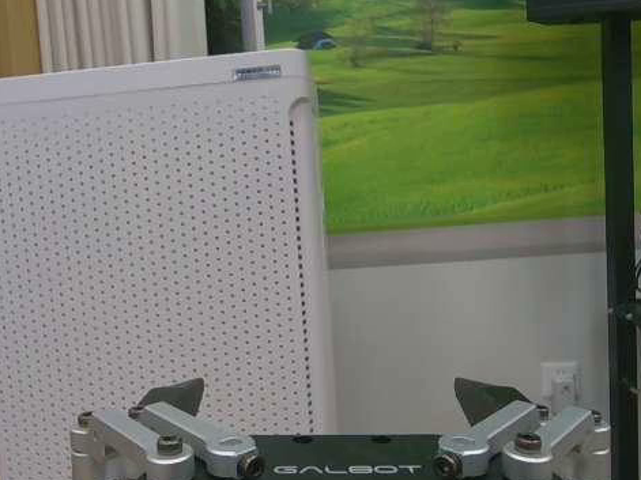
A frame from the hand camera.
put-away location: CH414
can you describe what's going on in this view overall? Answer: a two-fingered gripper is at the bottom of the view with its jaws apart and nothing between them. behind it there's a big white panel-like unit covered in little holes on the left, and a picture of a green grassy landscape on the wall to the right. a dark vertical post runs down the right side, near a wall outlet.
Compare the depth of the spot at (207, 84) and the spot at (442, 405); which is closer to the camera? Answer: spot at (207, 84)
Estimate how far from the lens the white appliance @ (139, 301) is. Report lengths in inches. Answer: 32.2
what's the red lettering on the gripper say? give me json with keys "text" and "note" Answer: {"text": "GALBOT", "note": "the lettering is white or silver, not red"}
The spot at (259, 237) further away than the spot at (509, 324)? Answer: No.
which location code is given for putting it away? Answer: it's CH414
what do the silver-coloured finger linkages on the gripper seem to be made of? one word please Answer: metal
